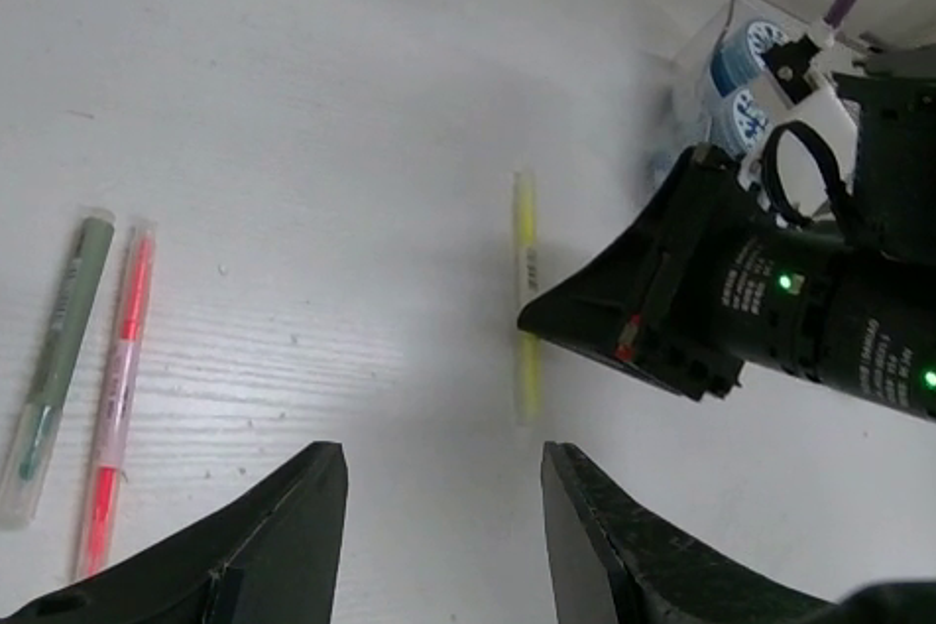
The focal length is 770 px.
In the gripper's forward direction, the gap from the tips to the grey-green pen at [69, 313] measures 4.5 inches.
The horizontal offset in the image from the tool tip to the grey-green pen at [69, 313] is 5.6 inches left.
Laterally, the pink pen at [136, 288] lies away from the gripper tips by 4.9 inches left.
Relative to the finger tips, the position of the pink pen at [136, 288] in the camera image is higher.
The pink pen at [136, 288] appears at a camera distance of 11.8 inches.
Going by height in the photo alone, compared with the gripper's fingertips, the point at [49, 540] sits lower.
